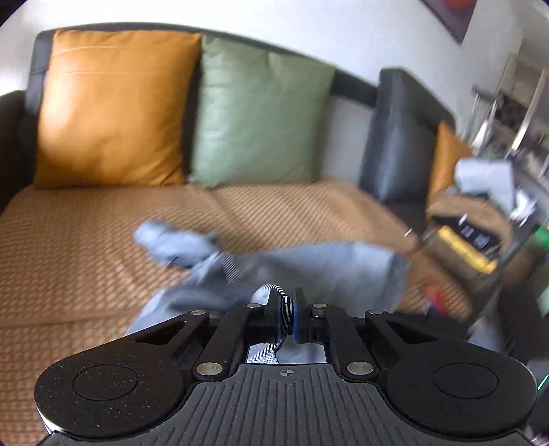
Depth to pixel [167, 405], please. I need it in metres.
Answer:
0.043 m
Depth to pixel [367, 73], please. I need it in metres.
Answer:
0.856 m
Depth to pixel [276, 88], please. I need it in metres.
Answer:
0.594 m
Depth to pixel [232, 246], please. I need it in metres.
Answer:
0.487 m
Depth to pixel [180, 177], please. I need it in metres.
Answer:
0.620 m
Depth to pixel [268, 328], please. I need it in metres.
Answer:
0.097 m
